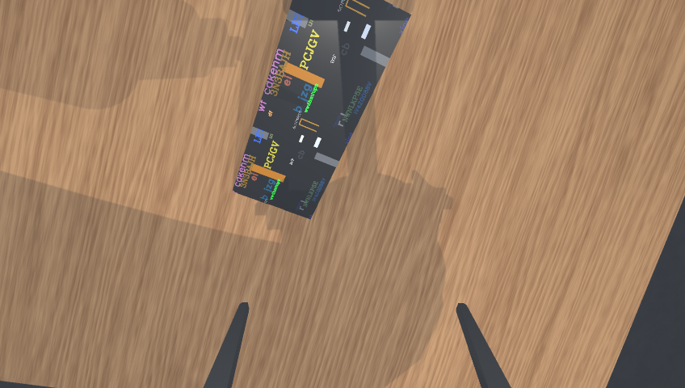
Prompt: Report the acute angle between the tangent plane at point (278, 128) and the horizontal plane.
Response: Around 26°

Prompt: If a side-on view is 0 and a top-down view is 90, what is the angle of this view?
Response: Around 77°

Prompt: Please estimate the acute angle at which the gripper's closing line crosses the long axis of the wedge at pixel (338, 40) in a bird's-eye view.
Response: Around 69°

